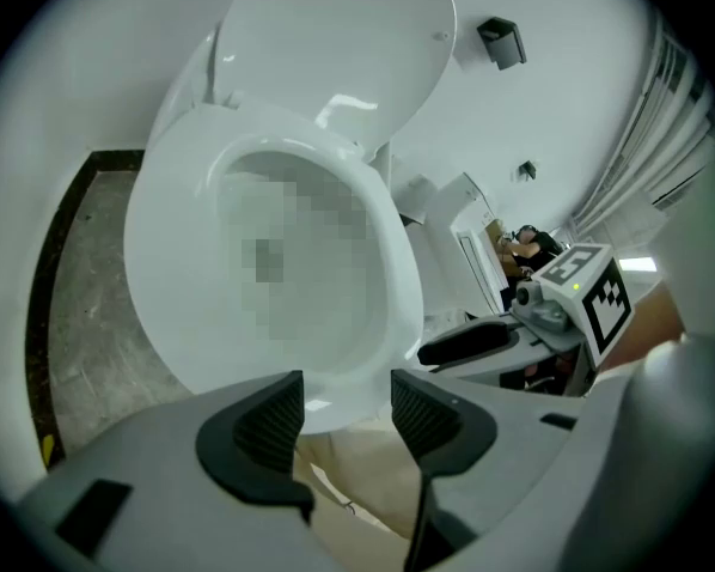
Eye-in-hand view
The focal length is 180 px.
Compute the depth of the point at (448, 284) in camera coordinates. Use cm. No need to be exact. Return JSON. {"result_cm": 89}
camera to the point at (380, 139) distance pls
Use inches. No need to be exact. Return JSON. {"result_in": 13}
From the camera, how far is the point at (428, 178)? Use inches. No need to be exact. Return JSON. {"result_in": 38}
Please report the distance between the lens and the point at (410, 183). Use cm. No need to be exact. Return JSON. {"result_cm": 97}
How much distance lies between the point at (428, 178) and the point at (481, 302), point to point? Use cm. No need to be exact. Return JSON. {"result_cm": 77}
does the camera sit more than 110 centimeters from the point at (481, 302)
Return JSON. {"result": false}
